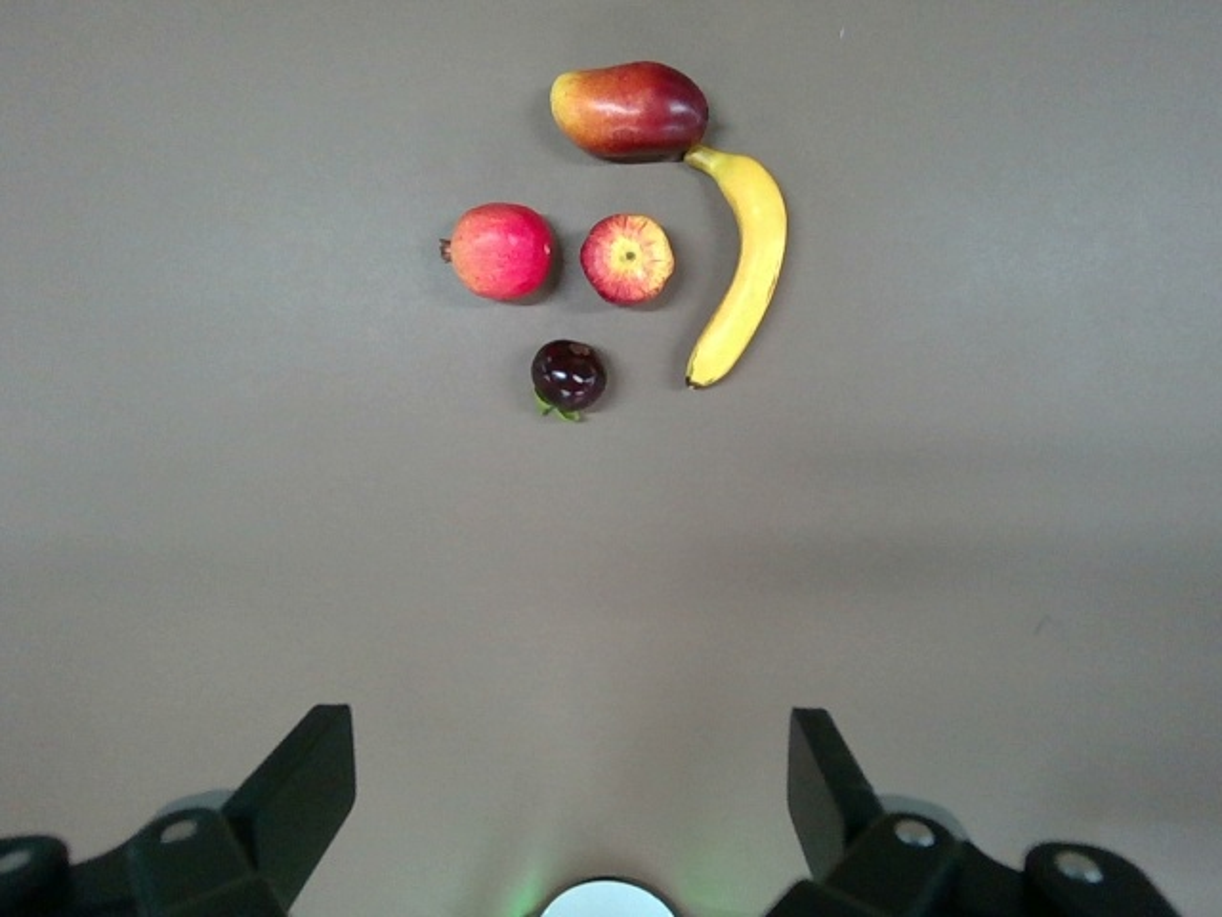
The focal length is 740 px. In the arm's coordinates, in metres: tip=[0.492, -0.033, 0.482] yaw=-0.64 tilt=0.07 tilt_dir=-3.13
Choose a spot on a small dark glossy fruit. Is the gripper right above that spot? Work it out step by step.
Small dark glossy fruit: pixel (566, 367)
Going straight down, the gripper lands at: (636, 465)
Offset right in the picture: about -0.053 m
Offset up in the picture: about 0.086 m
Picture right, in the arm's axes = (cos(yaw), sin(yaw)) = (cos(-0.64), sin(-0.64)) = (0.802, -0.597)
Picture up, in the arm's axes = (-sin(yaw), cos(yaw)) = (0.597, 0.802)
Move = offset right * picture right + offset up * picture up = -0.053 * (0.802, -0.597) + 0.086 * (0.597, 0.802) = (0.009, 0.101) m
Goal = tip + move = (0.492, -0.033) + (0.009, 0.101) = (0.501, 0.068) m
Distance to move = sqrt(0.009^2 + 0.101^2) = 0.101 m
Lined up (within 0.02 m)? 0.101 >= 0.02, so no
